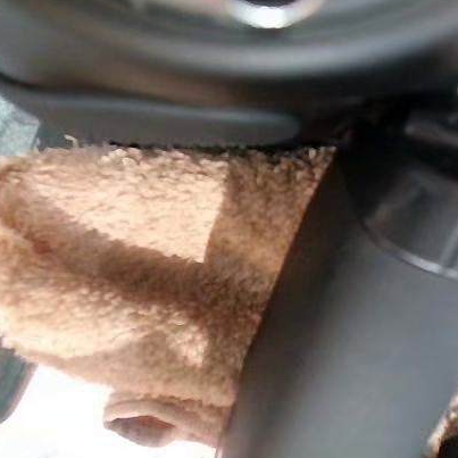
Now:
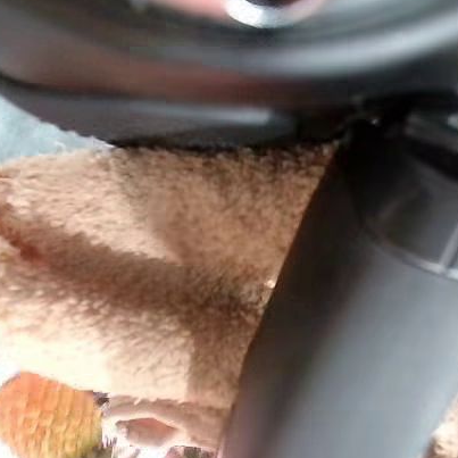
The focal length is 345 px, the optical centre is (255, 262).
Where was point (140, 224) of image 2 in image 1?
moved
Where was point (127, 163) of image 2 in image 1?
moved
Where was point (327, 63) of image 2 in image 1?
moved
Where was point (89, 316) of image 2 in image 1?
moved
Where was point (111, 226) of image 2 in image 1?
moved
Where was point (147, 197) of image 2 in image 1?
moved
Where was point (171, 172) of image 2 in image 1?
moved
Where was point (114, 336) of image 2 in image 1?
moved
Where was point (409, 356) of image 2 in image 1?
moved
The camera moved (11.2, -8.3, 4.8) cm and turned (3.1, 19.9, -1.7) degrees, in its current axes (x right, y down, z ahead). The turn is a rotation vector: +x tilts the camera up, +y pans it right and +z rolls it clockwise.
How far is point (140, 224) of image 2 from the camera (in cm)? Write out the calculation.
Same point in image 1: it moved, so can't triangulate
Estimated depth ≈ 7.9 cm
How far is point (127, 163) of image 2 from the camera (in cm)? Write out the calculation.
Same point in image 1: it moved, so can't triangulate
Estimated depth ≈ 7.5 cm
